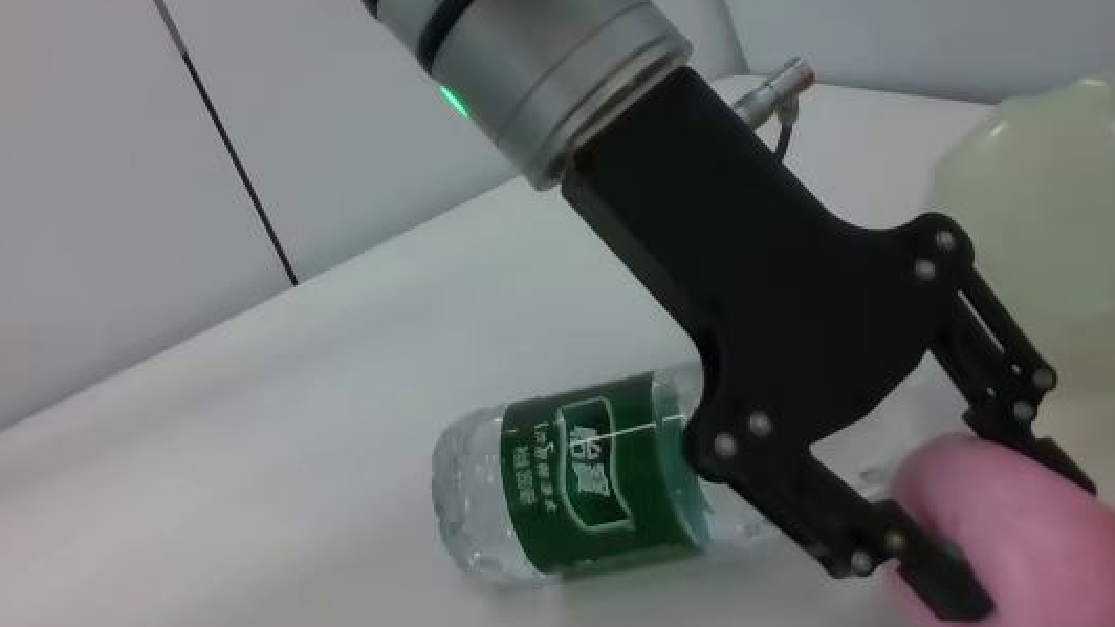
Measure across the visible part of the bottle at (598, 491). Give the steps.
Actual span ≈ 5.8 cm
Edge pixels: (577, 393), (615, 565)
Span in the image = √((615 - 577)² + (565 - 393)²) = 176 px
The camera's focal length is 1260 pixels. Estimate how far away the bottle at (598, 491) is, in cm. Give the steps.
Distance from the camera = focal length · actual span / span in the image = 1260 · 5.8 / 176 = 41.5 cm
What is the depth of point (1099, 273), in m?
0.479
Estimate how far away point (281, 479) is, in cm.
59.3
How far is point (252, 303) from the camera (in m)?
0.860
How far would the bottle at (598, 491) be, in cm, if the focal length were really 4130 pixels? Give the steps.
Distance from the camera = focal length · actual span / span in the image = 4130 · 5.8 / 176 = 136.1 cm
